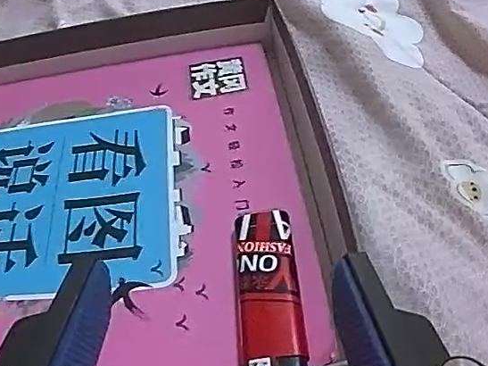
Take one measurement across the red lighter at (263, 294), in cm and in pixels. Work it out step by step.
Actual span ≈ 2.3 cm
Edge pixels: (237, 297), (299, 291)
Span in the image = sqrt((299 - 237)^2 + (297 - 291)^2) = 62 px
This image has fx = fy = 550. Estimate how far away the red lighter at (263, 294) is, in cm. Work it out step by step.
Depth = focal length * actual span / span in the image = 550 * 2.3 / 62 = 20.4 cm
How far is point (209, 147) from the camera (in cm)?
27.3
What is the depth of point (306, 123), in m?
0.26
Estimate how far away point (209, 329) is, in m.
0.20
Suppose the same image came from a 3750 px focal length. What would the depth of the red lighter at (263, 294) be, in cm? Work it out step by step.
Depth = focal length * actual span / span in the image = 3750 * 2.3 / 62 = 139.1 cm
